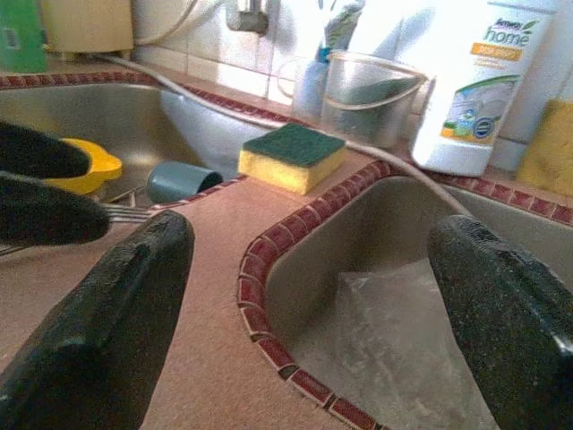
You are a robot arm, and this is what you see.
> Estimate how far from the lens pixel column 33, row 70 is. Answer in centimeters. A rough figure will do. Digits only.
52
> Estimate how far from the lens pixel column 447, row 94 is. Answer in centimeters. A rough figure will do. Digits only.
36
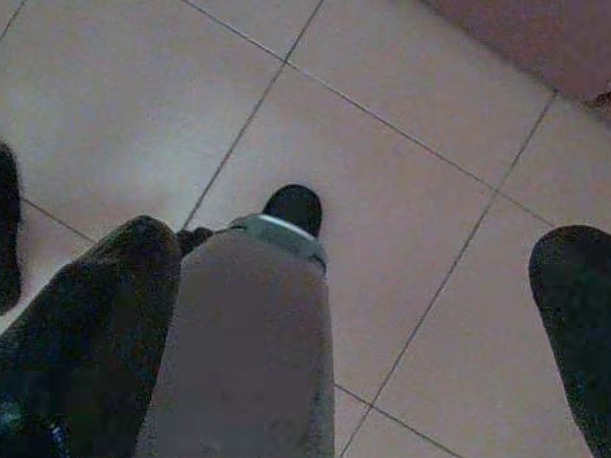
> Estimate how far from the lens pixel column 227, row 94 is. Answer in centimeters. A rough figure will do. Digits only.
60
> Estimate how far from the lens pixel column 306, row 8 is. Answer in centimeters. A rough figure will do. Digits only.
60
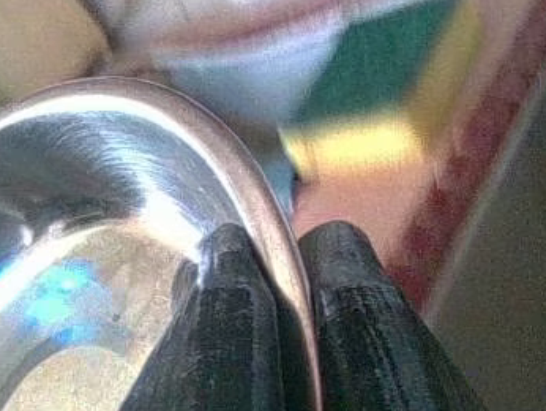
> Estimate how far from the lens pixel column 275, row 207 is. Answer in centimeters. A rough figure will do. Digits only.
9
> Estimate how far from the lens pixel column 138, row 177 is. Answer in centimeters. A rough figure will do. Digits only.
15
